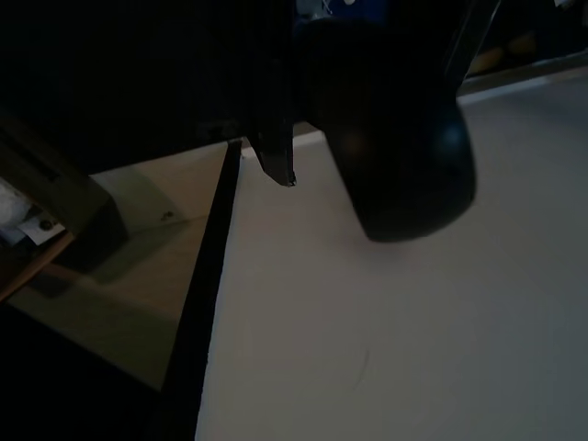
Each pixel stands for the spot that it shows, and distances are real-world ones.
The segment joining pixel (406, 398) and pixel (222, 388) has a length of 5.3 inches.
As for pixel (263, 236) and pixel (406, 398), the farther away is pixel (263, 236).
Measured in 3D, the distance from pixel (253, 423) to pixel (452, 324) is 6.5 inches.
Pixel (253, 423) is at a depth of 9.7 inches.
